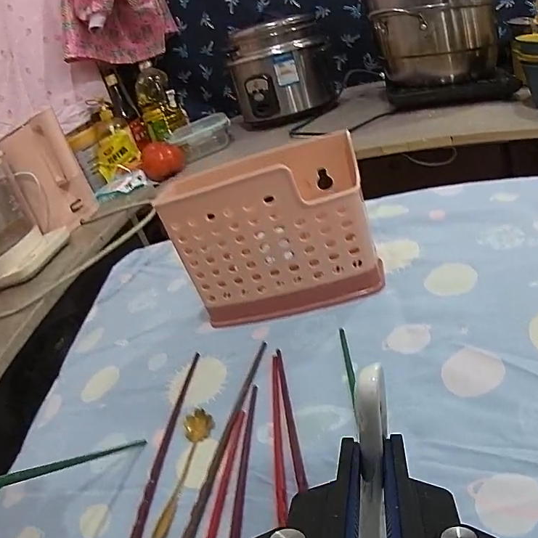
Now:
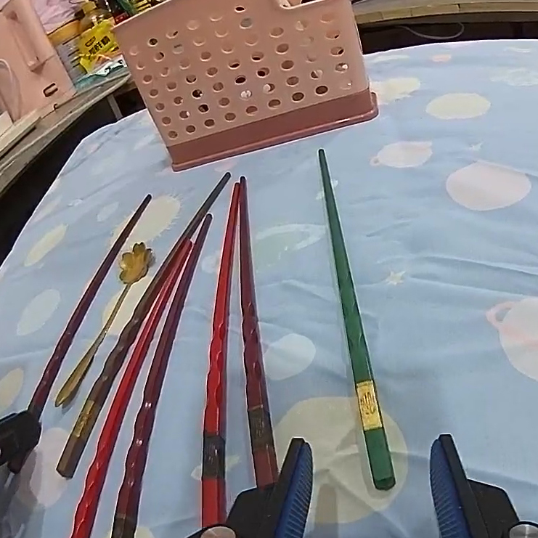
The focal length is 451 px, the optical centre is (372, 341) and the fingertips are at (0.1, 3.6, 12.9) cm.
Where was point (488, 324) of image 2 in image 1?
[468, 495]
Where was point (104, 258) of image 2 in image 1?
[169, 416]
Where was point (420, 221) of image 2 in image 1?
[422, 408]
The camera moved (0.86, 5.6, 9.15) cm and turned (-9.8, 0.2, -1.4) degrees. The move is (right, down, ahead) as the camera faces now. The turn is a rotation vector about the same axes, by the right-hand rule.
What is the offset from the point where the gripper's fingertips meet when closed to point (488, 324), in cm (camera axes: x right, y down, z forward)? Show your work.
Match in image 1: (468, 495)
Lens distortion: too large to triangulate
Estimated depth ≈ 17.6 cm
Right of the camera = (x - centre x) * depth / focal length = (488 - 372) * 17.6 / 451 = 4.5 cm
Down from the camera = (y - centre y) * depth / focal length = (324 - 341) * 17.6 / 451 = -0.7 cm
Offset = (right, down, depth) - fingertips = (4.5, -0.7, 17.6) - (0.1, 3.6, 12.9) = (4.4, -4.3, 4.7) cm
Between the fingers? no
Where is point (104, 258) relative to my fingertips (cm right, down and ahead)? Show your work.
Match in image 1: (169, 416)
Lens distortion: too large to triangulate
Estimated depth ≈ 28.1 cm
Right of the camera ≈ -19.4 cm
Down from the camera ≈ -6.0 cm
Offset = (right, down, depth) - fingertips = (-19.4, -6.0, 28.1) - (0.1, 3.6, 12.9) = (-19.5, -9.6, 15.2) cm
Between the fingers? no
